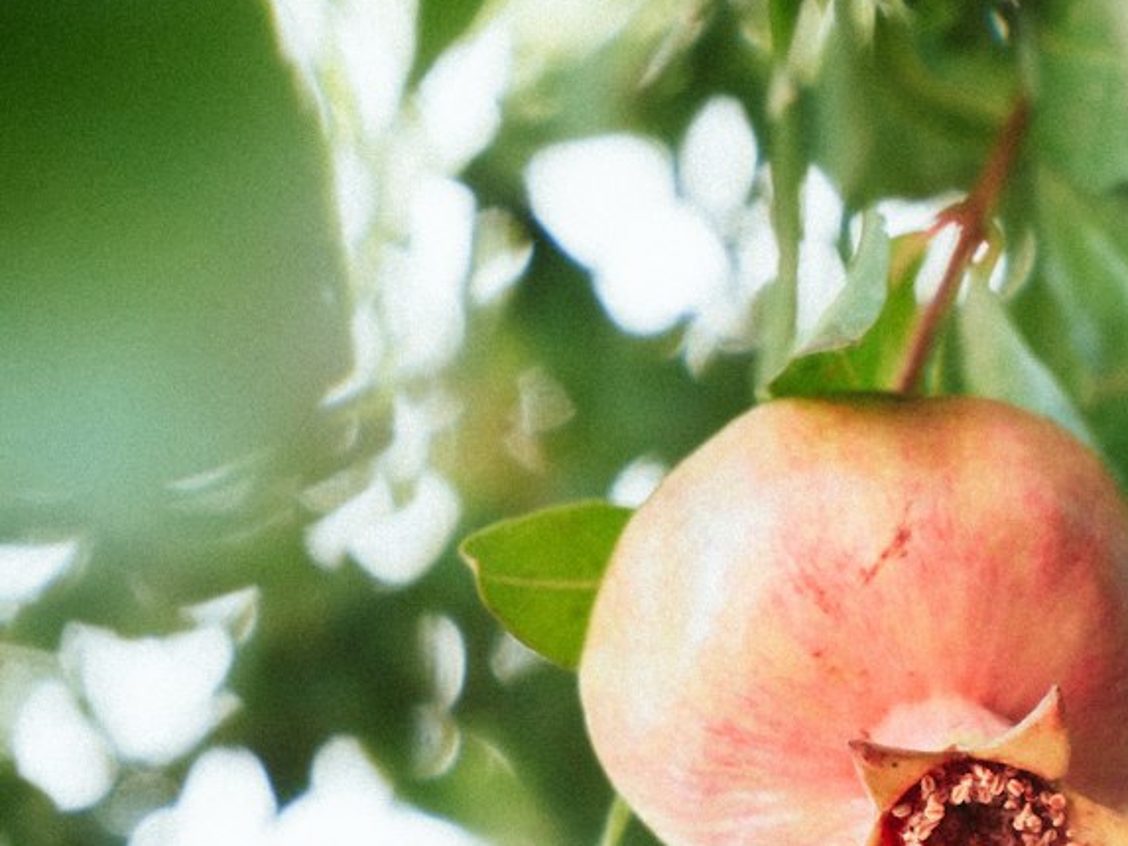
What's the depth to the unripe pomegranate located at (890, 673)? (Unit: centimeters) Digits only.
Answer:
42.5
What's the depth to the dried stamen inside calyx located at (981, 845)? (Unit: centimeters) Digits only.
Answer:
44.9
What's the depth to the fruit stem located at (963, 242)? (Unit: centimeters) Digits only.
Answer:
47.7
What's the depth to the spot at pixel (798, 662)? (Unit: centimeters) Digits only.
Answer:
42.3
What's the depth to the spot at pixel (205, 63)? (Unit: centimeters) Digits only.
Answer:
28.8
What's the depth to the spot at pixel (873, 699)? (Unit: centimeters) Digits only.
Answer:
42.9
